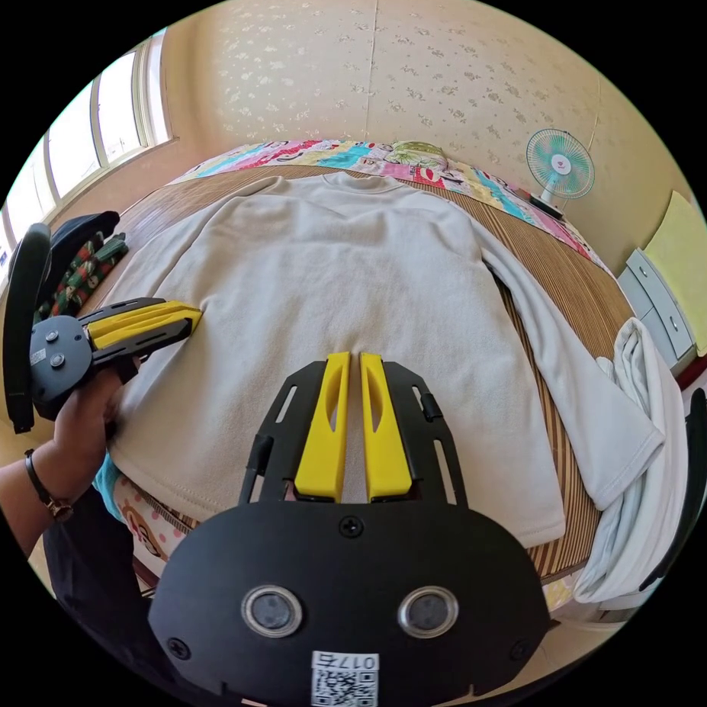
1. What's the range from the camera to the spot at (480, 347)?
Around 7.1 inches.
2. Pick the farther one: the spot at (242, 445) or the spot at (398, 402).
I think the spot at (242, 445).
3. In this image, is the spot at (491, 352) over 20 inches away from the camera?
nope
